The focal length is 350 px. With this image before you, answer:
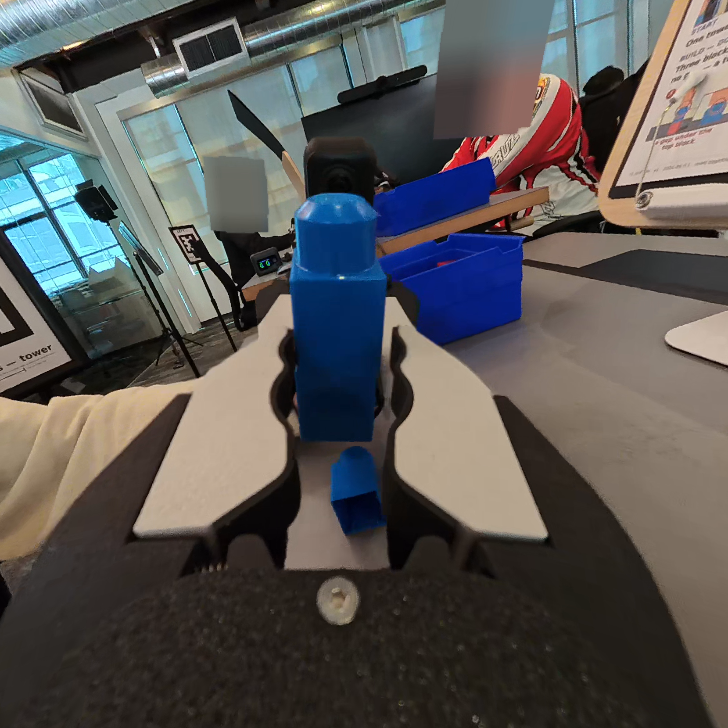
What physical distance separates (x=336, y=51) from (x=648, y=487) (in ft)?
17.89

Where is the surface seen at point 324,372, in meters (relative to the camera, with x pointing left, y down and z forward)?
(0.015, 0.003, 0.130)

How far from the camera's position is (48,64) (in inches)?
132.26

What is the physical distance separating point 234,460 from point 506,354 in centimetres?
37.6

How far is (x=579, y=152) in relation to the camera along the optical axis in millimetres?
1148

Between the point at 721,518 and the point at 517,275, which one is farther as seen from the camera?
the point at 517,275

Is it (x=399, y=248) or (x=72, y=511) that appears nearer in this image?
(x=72, y=511)

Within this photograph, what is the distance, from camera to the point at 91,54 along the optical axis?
11.179 feet

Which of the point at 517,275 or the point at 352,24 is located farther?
the point at 352,24

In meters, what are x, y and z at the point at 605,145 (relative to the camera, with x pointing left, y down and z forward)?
(-0.813, -0.742, 1.231)

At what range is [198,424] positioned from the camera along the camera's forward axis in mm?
81

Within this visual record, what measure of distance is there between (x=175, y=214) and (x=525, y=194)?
15.969ft

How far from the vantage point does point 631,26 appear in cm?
439.7

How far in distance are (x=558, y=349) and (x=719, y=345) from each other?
0.11 meters

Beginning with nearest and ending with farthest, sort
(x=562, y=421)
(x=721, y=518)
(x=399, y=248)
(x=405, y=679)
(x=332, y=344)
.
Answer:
(x=405, y=679)
(x=332, y=344)
(x=721, y=518)
(x=562, y=421)
(x=399, y=248)

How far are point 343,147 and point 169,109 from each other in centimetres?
533.1

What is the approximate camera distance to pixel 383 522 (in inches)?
9.45

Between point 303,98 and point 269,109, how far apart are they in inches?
17.07

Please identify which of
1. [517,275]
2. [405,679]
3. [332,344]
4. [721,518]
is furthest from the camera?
[517,275]

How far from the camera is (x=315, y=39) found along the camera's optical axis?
3.68 meters

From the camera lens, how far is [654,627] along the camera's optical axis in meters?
0.05

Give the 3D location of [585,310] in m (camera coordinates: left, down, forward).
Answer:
(-0.265, -0.066, 0.442)

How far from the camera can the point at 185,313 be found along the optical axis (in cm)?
472.7
